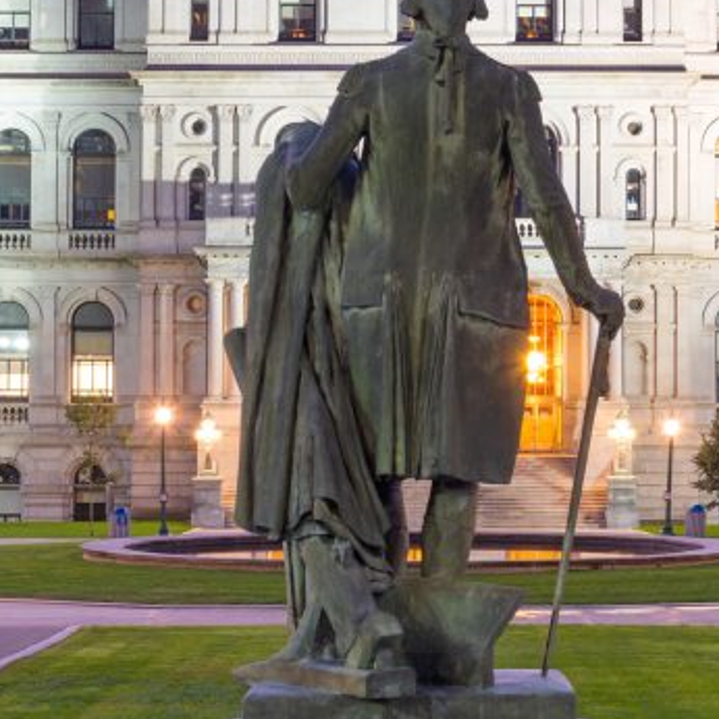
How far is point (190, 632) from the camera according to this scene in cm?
3082

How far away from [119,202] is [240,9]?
25.5 feet

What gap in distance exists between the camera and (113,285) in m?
69.1

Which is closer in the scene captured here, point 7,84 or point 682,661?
point 682,661

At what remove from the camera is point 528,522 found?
177ft

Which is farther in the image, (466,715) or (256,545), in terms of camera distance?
(256,545)

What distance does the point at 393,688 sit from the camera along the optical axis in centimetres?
751

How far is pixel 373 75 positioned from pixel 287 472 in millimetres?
1463

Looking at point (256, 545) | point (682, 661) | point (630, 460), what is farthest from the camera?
point (630, 460)

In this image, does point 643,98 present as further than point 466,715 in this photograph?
Yes

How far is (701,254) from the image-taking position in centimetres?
6762

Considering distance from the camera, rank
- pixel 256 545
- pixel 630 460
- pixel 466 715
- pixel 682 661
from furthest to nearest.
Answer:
pixel 630 460 > pixel 256 545 > pixel 682 661 > pixel 466 715

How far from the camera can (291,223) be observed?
825 centimetres

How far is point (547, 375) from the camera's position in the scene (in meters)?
63.4

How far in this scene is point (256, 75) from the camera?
6538cm

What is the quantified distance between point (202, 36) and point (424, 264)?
194ft

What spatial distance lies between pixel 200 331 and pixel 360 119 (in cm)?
5955

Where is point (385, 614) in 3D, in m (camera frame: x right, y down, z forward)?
(0.09, 0.87, 7.71)

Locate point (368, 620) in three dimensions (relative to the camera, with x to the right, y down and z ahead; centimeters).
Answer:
(3, 89, 764)

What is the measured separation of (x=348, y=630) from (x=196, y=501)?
174ft

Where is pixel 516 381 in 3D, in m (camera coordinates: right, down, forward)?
(0.56, 0.08, 8.01)

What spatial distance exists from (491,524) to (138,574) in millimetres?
13091

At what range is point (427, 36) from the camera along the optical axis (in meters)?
8.14
